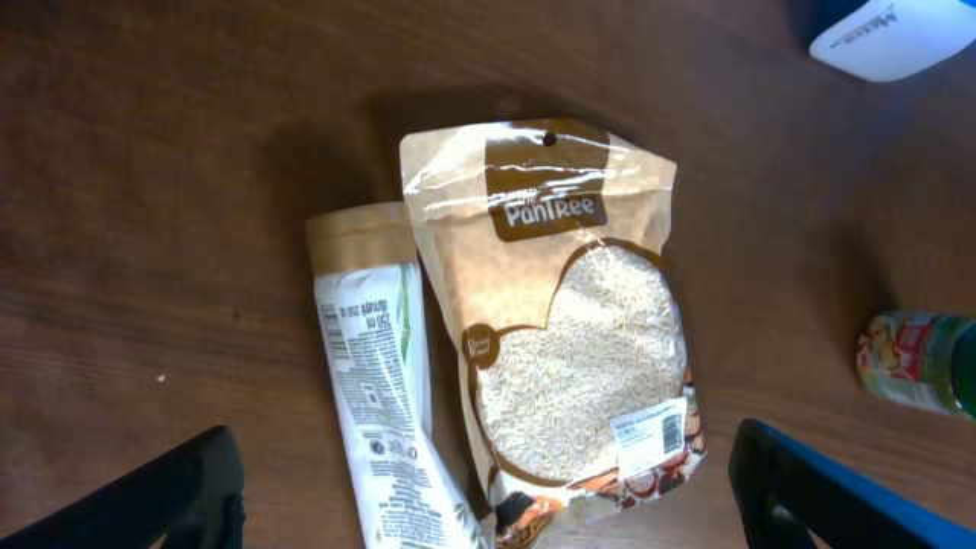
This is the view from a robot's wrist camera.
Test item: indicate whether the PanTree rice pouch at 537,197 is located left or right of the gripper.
right
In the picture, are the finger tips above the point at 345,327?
no
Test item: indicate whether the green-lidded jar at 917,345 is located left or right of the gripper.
right
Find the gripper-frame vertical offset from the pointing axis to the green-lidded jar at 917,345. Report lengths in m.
down 0.113m
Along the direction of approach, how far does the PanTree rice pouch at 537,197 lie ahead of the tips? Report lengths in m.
0.193m
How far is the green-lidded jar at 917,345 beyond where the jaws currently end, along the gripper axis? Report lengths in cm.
20.3cm
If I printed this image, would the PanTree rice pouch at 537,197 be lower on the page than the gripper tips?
no
